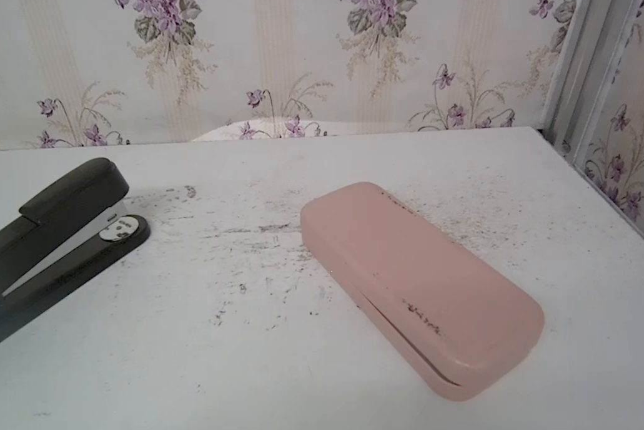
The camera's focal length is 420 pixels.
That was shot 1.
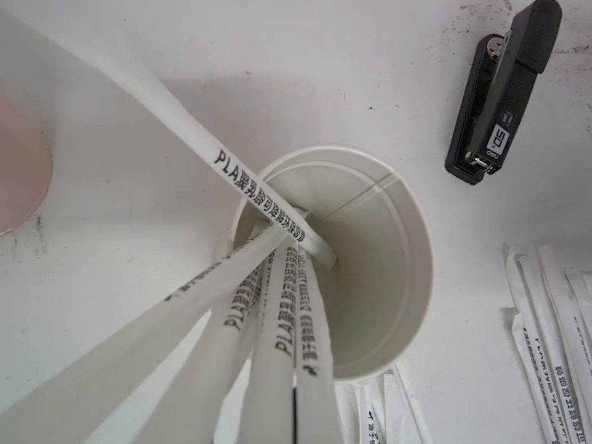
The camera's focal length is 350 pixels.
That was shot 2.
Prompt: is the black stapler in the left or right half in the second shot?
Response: Right.

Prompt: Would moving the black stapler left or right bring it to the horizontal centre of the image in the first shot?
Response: Right.

